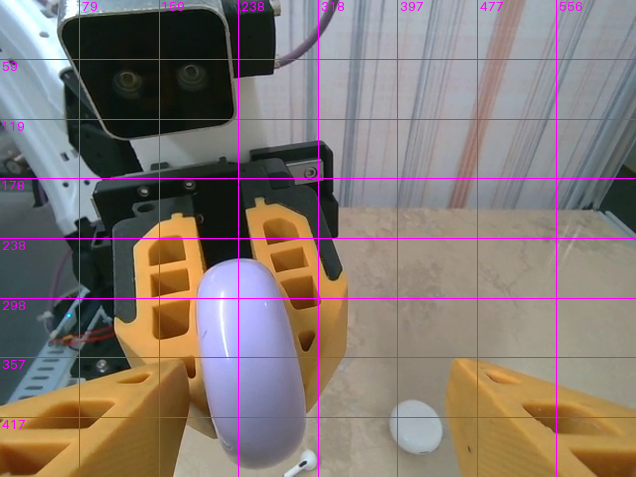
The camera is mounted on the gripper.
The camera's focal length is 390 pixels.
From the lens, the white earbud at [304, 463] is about 35.1 centimetres away.
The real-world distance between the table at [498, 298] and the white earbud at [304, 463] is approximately 33.9 centimetres.
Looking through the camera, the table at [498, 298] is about 53.3 centimetres away.
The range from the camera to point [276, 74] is 63.8 centimetres.
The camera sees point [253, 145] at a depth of 16.3 centimetres.
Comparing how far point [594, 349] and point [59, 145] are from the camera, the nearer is point [59, 145].
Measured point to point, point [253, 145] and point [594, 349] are 50.4 centimetres apart.
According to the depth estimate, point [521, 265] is 59.2 centimetres from the camera.
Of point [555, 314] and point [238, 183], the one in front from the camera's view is point [238, 183].
